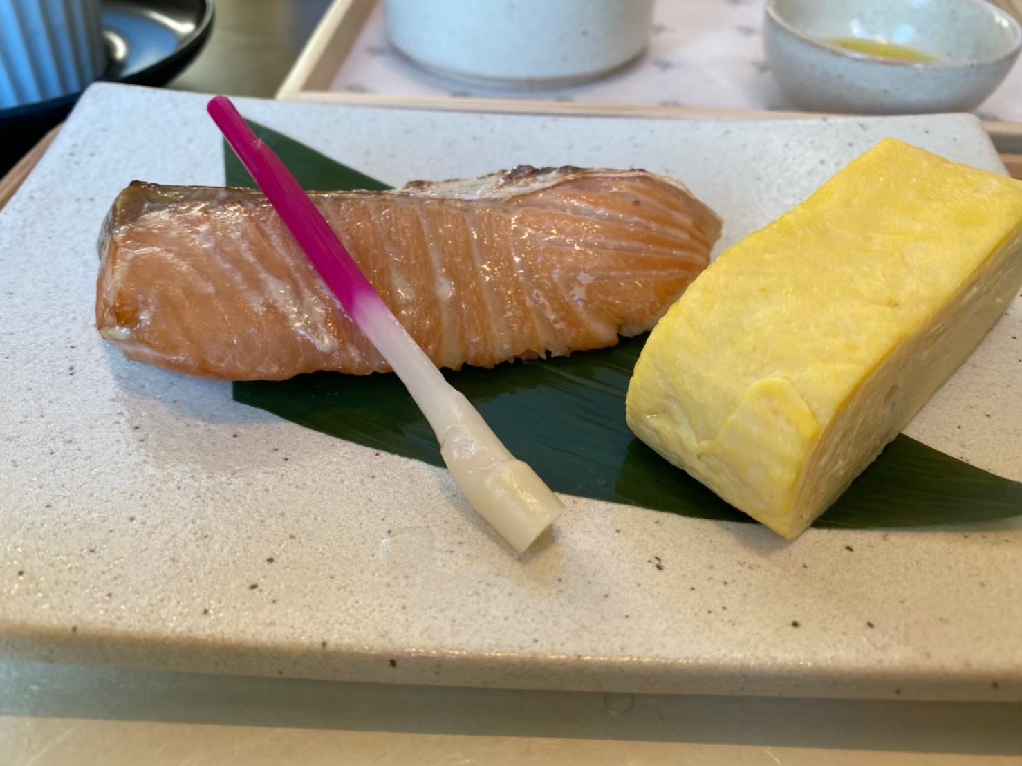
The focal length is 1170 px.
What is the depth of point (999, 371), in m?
0.217
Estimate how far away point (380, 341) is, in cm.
20.5
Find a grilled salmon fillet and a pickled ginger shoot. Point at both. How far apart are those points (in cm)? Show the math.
Grilled salmon fillet: pixel (413, 258), depth ≈ 21.7 cm
Pickled ginger shoot: pixel (405, 357), depth ≈ 20.3 cm
Offset in the image plane ≈ 1.9 cm
Depth offset = 21.7 − 20.3 = 1.4 cm
Distance = √(offset in the image plane² + depth offset²) = √(1.9² + 1.4²) = 2.4 cm
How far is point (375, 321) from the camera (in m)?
0.206
